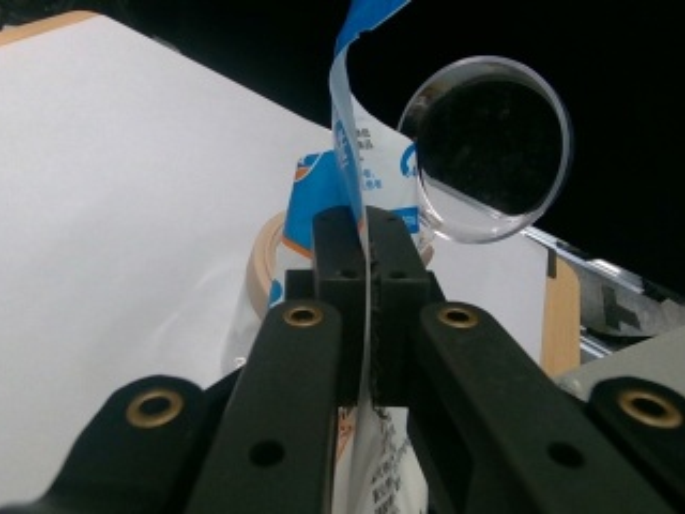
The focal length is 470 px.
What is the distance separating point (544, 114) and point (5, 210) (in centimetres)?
30.4

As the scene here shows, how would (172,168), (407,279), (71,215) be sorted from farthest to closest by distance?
(172,168), (71,215), (407,279)

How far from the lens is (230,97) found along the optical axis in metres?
0.441

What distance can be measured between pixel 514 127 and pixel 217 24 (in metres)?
1.035

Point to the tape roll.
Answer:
[270,258]

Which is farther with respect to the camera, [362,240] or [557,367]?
[557,367]

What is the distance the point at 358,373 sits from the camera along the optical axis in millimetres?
89

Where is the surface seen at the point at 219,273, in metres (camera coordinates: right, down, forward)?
(-0.080, 0.011, 0.300)

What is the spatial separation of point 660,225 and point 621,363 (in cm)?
109.3

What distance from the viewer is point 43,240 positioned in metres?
0.272

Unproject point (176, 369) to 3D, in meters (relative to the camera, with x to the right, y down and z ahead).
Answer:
(-0.090, 0.061, 0.248)

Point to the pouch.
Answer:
[379,161]

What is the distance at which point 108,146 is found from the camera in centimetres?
34.3

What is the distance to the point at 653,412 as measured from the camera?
6.3cm

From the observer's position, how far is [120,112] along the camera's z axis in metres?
0.374

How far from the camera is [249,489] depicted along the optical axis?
0.047 meters

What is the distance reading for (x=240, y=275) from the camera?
0.305 metres

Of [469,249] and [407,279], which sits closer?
[407,279]
